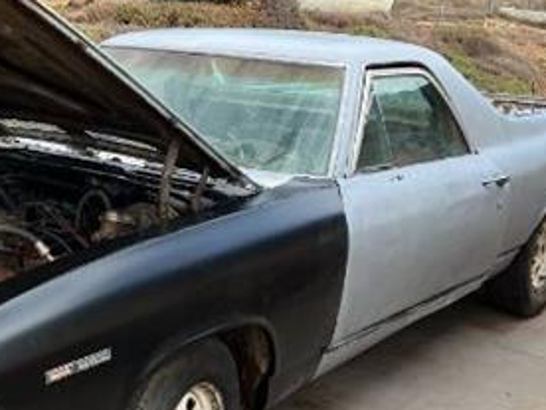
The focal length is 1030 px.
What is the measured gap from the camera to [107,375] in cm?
267

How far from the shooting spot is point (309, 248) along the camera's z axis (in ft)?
11.3

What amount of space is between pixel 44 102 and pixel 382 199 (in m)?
1.31

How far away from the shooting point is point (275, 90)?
4.20m

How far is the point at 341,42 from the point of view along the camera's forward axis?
4.62 metres

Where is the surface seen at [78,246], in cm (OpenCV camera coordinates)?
(-66, 14, 345)

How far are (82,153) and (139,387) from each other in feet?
4.81

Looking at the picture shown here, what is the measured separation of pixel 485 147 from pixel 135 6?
754 centimetres

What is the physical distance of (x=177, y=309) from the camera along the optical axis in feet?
9.45

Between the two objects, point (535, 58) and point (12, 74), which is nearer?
point (12, 74)

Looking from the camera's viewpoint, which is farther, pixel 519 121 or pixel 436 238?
pixel 519 121

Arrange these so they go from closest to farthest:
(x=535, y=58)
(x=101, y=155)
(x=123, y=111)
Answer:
(x=123, y=111) → (x=101, y=155) → (x=535, y=58)

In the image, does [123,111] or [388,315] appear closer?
[123,111]

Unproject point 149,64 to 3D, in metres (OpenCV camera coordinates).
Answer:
(-0.54, -0.62, 4.48)

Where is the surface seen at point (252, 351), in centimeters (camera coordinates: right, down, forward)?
(-7, 48, 340)

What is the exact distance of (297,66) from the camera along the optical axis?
13.9 feet

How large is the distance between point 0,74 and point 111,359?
1.36 metres

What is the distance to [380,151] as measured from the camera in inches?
163

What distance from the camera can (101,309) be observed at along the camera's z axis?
2659 millimetres

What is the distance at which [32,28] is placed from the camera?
2.93 m

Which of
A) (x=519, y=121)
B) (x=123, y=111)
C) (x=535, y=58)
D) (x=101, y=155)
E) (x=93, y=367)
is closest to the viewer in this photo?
(x=93, y=367)

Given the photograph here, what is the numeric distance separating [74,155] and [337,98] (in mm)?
1065

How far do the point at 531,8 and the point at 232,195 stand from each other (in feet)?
82.1
